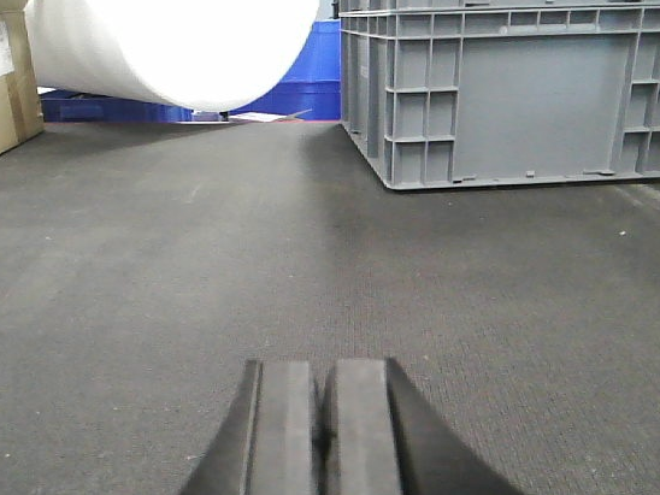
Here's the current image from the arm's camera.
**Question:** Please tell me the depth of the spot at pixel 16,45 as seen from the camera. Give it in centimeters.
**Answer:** 115.0 centimeters

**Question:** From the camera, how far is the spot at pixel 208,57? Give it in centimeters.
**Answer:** 119.7 centimeters

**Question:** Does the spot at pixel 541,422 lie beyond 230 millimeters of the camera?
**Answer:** Yep

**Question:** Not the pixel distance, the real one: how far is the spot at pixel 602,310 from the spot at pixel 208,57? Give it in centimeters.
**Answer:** 94.7 centimeters

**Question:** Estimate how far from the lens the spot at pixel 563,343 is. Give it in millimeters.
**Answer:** 453 millimeters

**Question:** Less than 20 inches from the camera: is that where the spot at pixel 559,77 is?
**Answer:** Nope

